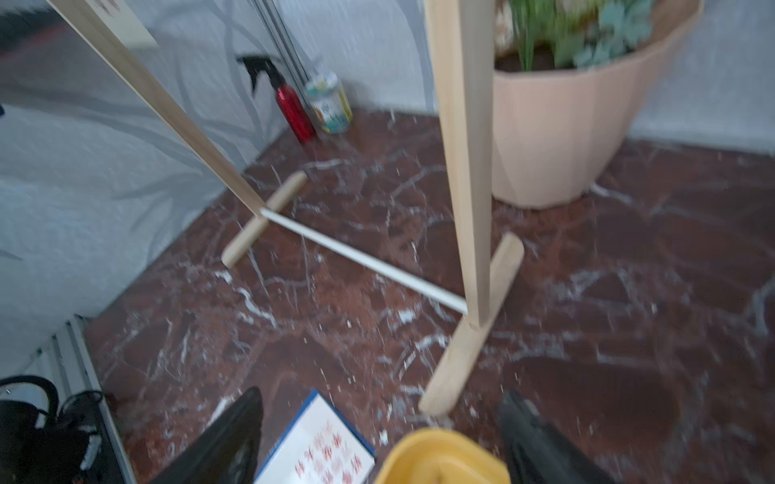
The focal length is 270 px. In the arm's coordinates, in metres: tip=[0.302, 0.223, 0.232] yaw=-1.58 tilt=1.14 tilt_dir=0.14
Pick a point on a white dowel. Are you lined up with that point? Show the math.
White dowel: pixel (440, 295)
Going straight down, the gripper lands at: (440, 437)
Error right in the image: about 0.011 m
Error up in the image: about 0.136 m
Image right, in the arm's axes = (cos(yaw), sin(yaw)) = (cos(-1.58), sin(-1.58)) = (-0.009, -1.000)
Image up, in the arm's axes = (-sin(yaw), cos(yaw)) = (1.000, -0.009)
Move = error right * image right + error up * image up = 0.011 * (-0.009, -1.000) + 0.136 * (1.000, -0.009) = (0.136, -0.012) m
Target = tip + move = (0.302, 0.223) + (0.136, -0.012) = (0.438, 0.211) m
Length of the move = sqrt(0.136^2 + (-0.012)^2) = 0.137 m
Lined up (within 0.02 m)? 0.137 >= 0.02, so no
